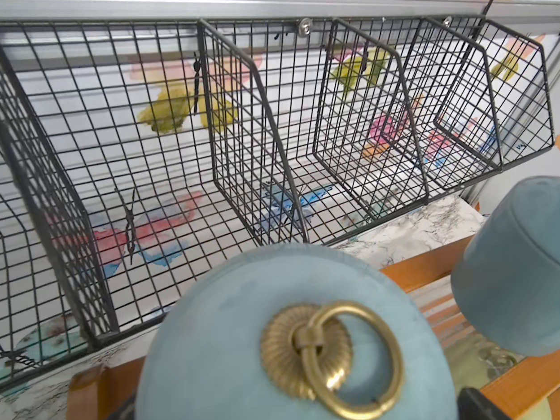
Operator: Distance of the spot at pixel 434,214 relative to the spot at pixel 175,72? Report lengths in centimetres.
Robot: 65.2 cm
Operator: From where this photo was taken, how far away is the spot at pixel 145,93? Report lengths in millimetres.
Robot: 245 mm
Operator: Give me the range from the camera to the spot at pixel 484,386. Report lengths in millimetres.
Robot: 159 mm
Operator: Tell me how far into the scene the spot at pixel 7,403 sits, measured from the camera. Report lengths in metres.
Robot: 0.385 m
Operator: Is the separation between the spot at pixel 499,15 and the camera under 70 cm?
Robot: yes
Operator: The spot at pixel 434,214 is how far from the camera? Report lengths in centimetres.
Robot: 70.0 cm
